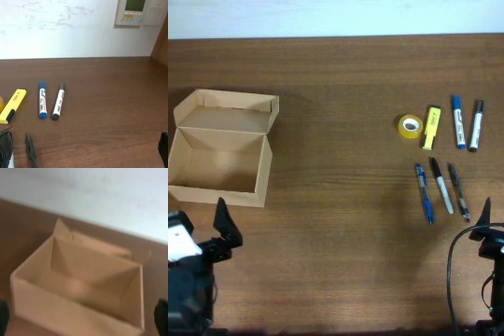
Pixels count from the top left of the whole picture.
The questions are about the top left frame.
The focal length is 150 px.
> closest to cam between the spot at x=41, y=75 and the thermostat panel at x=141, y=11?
The spot at x=41, y=75
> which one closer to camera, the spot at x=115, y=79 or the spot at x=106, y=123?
The spot at x=106, y=123
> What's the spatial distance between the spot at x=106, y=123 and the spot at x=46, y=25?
40.3cm
